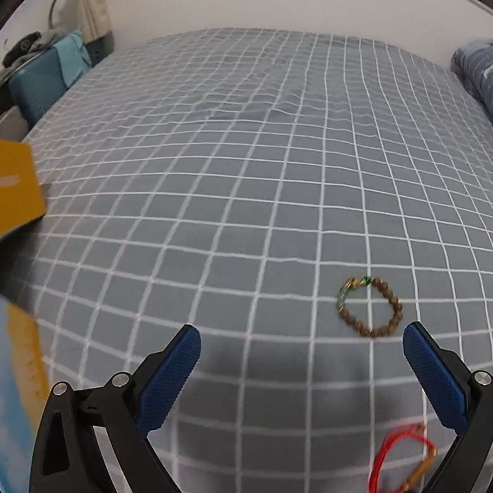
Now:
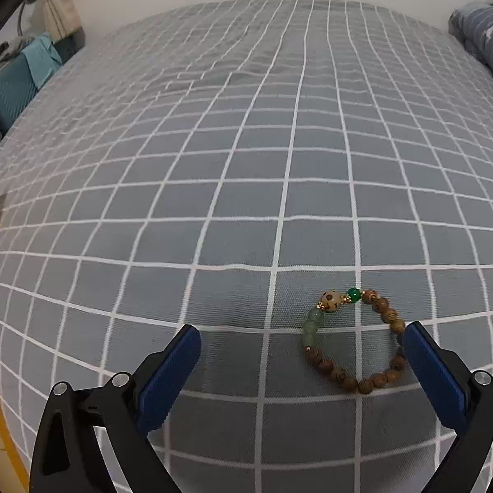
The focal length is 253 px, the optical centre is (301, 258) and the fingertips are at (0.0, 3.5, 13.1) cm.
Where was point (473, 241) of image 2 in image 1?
[446, 253]
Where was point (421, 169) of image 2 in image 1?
[412, 201]
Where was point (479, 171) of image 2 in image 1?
[458, 203]
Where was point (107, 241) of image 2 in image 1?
[188, 236]
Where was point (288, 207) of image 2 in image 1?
[324, 226]
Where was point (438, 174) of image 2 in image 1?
[425, 205]
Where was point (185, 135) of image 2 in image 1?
[242, 162]
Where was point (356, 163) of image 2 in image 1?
[367, 196]
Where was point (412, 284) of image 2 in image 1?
[403, 278]
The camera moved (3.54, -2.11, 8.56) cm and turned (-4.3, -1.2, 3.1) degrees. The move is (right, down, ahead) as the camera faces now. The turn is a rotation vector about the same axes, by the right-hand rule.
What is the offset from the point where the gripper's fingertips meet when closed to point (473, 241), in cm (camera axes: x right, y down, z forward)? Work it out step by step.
In image 1: (446, 253)
Lens distortion: too large to triangulate
Depth ≈ 16.7 cm
Right of the camera ≈ 13.7 cm
Down from the camera ≈ -1.4 cm
From the fingertips = (right, down, depth) − fingertips = (13.7, -1.4, 16.7) − (0.0, 3.5, 13.1) = (13.7, -4.9, 3.6) cm
Between the fingers? no
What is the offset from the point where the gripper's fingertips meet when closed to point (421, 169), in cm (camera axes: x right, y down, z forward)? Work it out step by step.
In image 1: (412, 201)
Lens distortion: too large to triangulate
Depth ≈ 20.4 cm
Right of the camera ≈ 11.1 cm
Down from the camera ≈ -8.3 cm
From the fingertips = (right, down, depth) − fingertips = (11.1, -8.3, 20.4) − (0.0, 3.5, 13.1) = (11.1, -11.8, 7.3) cm
Between the fingers? no
